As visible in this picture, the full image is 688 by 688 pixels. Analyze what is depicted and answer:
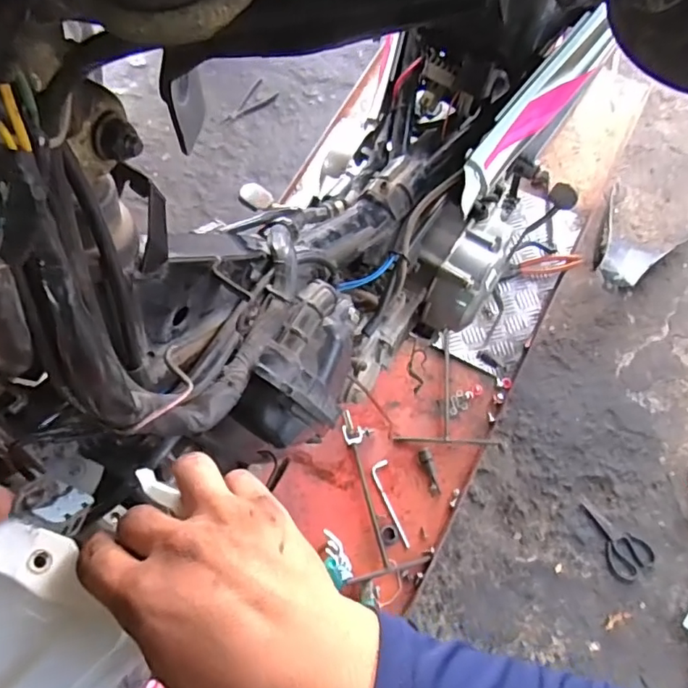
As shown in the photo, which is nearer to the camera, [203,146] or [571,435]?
[571,435]

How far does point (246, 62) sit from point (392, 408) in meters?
1.484

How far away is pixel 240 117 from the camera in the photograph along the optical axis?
5.718 feet

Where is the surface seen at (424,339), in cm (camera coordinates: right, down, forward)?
(11.6, -0.6, 78.2)

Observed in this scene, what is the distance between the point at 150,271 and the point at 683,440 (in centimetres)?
146.9

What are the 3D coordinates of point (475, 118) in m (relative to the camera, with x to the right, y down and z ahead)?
(0.147, -0.251, 0.609)

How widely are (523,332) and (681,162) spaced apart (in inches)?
39.86

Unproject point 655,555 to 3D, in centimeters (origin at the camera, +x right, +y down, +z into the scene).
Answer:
(74.6, 50.8, 126.7)

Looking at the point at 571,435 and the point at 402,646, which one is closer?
the point at 402,646

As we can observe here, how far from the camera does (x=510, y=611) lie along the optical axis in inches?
49.16

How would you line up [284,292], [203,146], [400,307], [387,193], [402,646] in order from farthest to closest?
[203,146] > [400,307] > [387,193] > [284,292] > [402,646]

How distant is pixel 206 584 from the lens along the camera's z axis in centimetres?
22.1

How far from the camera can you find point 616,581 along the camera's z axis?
1257 mm

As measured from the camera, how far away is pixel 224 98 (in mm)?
1872

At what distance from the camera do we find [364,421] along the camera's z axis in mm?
998

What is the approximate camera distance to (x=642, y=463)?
134.5 centimetres

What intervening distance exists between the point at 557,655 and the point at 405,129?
3.909ft

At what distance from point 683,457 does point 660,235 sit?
0.643m

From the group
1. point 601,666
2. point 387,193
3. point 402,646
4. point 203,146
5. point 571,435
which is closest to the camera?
point 402,646

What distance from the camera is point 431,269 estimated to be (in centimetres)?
69.5

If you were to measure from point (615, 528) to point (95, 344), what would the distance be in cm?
138.5

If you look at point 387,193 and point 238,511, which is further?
point 387,193

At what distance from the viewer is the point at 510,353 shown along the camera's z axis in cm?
104.2
